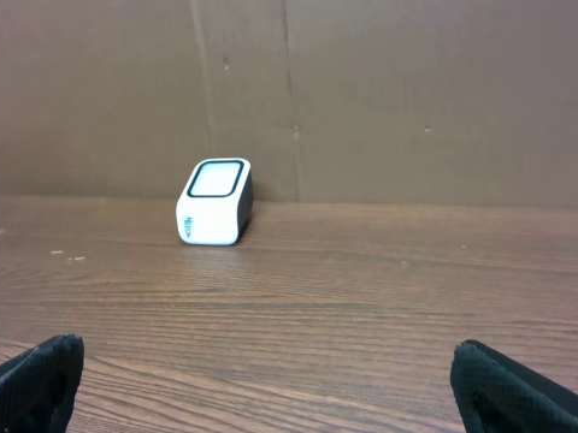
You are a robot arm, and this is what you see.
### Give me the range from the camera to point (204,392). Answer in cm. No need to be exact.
Depth: 32cm.

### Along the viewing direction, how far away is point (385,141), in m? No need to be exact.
I'd say 0.59m.

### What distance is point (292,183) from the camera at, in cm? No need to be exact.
About 66cm.

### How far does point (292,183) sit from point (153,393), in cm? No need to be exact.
Estimated: 41cm.

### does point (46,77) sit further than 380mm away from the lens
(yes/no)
Yes.

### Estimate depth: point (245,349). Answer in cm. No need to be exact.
36cm, roughly.

